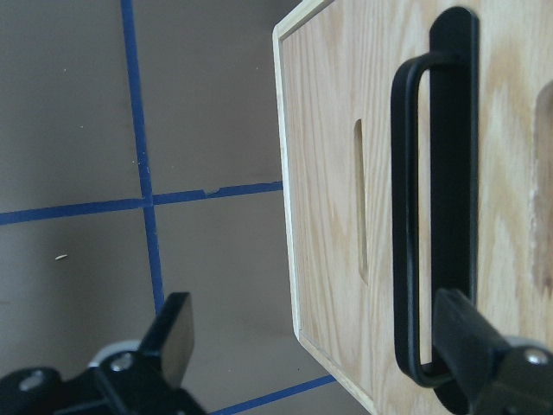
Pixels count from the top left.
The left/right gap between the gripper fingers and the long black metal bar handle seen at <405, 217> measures 4.4 centimeters to the right.
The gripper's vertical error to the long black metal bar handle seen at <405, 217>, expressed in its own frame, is 2.7 centimeters up.
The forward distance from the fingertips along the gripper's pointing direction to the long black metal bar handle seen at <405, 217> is 3.4 centimeters.
